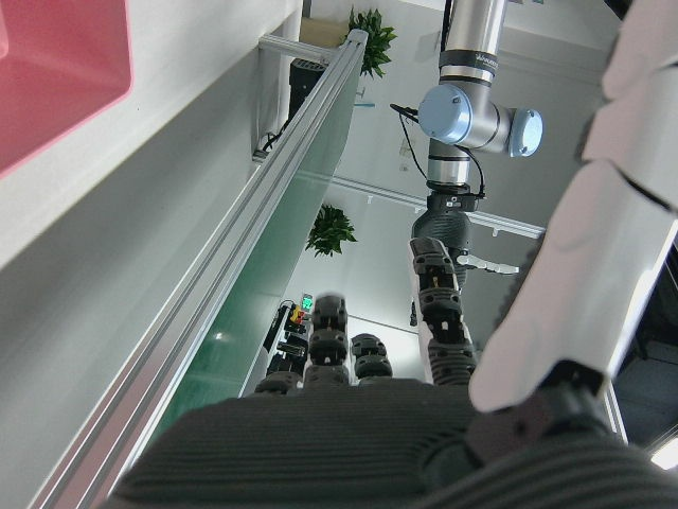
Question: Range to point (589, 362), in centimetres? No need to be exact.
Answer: 7 centimetres

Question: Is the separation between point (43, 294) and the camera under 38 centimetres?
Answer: no

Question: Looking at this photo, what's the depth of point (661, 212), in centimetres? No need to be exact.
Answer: 7 centimetres

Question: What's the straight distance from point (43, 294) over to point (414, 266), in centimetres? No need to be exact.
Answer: 45 centimetres

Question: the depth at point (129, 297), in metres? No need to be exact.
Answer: 0.71 metres

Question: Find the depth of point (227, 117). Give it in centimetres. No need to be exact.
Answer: 92 centimetres

